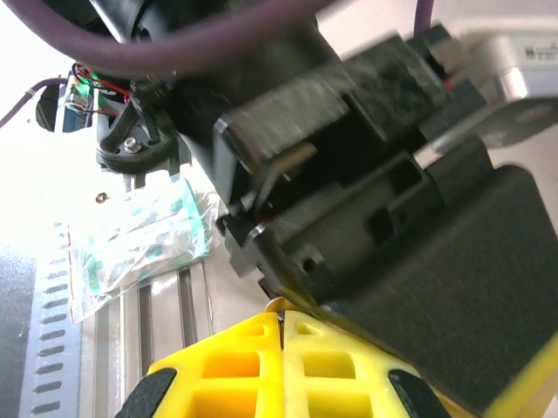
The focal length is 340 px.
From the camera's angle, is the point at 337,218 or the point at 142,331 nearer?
the point at 337,218

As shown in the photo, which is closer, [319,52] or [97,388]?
[319,52]

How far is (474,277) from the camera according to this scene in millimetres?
74

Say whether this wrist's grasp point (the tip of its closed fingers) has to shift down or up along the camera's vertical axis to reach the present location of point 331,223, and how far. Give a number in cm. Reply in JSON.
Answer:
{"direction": "up", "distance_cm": 3.0}

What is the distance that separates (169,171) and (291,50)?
0.222 metres

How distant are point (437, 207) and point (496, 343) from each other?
0.032 meters

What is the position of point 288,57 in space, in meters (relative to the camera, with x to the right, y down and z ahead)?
(0.003, -0.039, 0.087)

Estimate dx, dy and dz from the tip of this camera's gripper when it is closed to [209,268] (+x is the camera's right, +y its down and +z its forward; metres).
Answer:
(-0.050, 0.009, 0.150)

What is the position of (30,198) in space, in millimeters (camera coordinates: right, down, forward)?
(-216, -10, 296)

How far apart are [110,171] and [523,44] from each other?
0.294 meters

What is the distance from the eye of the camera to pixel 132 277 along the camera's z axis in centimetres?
23.8

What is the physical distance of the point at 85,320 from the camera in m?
0.239

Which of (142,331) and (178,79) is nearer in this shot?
(178,79)

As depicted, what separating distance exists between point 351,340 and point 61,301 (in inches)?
9.86

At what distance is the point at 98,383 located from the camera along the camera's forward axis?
0.219 meters

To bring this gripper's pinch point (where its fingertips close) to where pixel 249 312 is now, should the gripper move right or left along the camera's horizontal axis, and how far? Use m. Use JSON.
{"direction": "left", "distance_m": 0.020}

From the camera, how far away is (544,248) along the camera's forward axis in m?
0.079

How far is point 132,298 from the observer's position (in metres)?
0.242

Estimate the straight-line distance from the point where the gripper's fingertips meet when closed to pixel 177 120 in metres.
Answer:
0.069

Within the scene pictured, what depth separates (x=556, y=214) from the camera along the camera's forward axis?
0.226 meters

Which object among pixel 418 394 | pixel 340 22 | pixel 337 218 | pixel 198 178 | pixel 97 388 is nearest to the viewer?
pixel 418 394

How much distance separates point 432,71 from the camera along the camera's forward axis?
0.074 m

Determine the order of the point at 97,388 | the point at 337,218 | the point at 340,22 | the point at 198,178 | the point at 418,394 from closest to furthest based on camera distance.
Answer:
the point at 418,394 < the point at 337,218 < the point at 97,388 < the point at 198,178 < the point at 340,22

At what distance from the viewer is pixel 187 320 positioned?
22.9cm

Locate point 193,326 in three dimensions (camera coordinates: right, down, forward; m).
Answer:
(-0.056, 0.078, 0.227)

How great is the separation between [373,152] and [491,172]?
0.037 m
